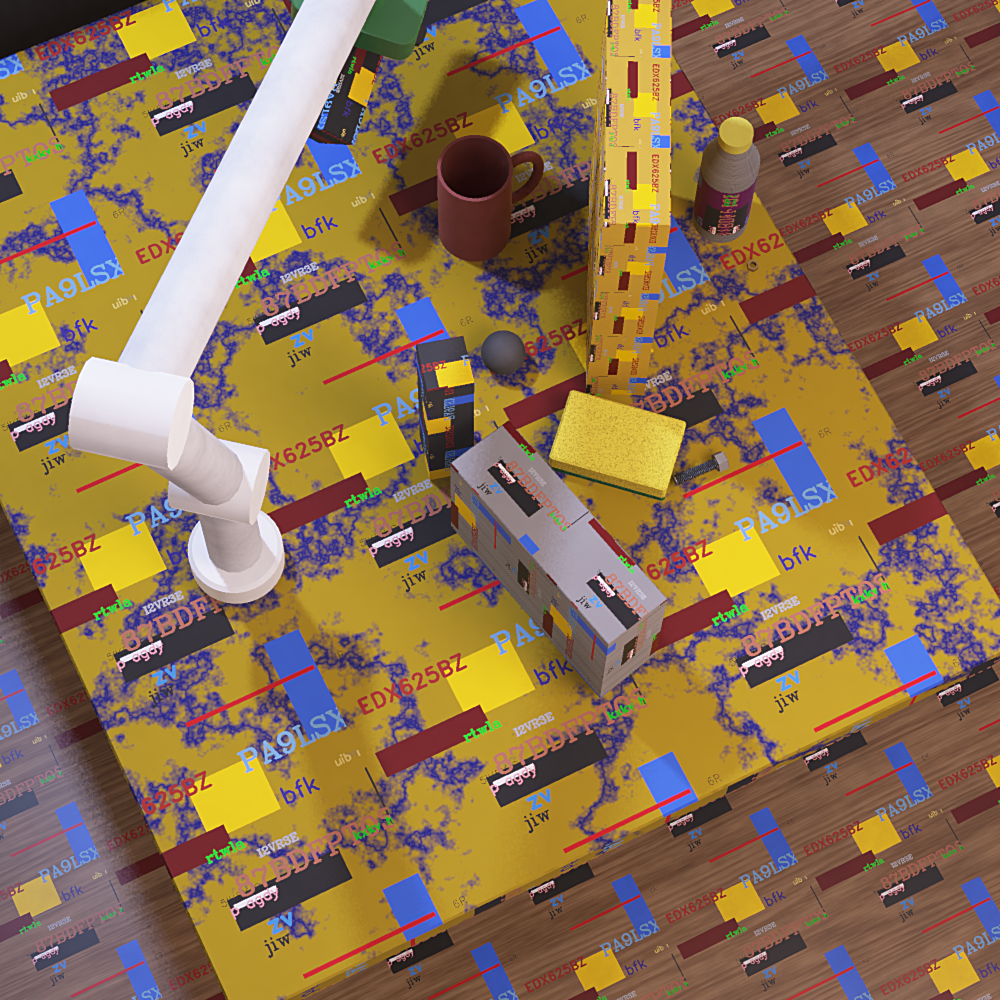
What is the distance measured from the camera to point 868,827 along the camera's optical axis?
2909 millimetres

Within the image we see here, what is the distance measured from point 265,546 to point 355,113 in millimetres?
384

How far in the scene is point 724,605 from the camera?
89.09 inches

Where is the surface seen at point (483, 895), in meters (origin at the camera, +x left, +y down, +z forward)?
(0.014, 0.329, 2.164)

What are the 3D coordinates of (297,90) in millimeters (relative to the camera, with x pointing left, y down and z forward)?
(147, -297, 1887)

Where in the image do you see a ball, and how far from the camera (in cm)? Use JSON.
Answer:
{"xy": [503, 352], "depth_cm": 230.9}

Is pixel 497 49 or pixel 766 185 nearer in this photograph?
pixel 497 49

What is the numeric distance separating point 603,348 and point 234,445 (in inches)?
13.92

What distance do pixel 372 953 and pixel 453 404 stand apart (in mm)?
459

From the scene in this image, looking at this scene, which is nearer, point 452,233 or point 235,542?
point 235,542

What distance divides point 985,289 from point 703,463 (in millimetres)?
981

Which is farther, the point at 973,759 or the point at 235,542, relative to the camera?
the point at 973,759

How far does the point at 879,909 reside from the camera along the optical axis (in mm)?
2875

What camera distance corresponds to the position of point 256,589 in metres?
2.234

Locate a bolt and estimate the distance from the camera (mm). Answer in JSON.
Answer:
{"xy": [703, 468], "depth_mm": 2299}

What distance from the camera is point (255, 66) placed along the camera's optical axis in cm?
246.0

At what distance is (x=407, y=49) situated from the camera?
218.6 cm

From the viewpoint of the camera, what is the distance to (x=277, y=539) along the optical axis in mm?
2243

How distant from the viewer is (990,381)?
3118mm
